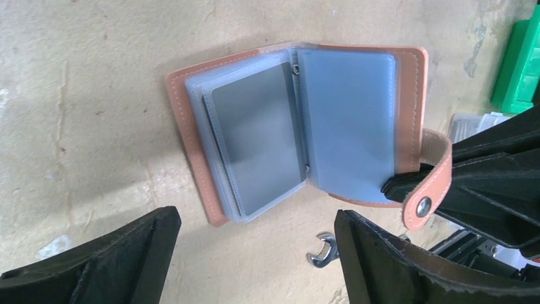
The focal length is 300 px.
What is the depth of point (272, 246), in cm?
24.6
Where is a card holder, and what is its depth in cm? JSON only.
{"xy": [299, 113], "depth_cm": 19.8}
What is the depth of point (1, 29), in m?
0.121
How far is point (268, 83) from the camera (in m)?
0.178
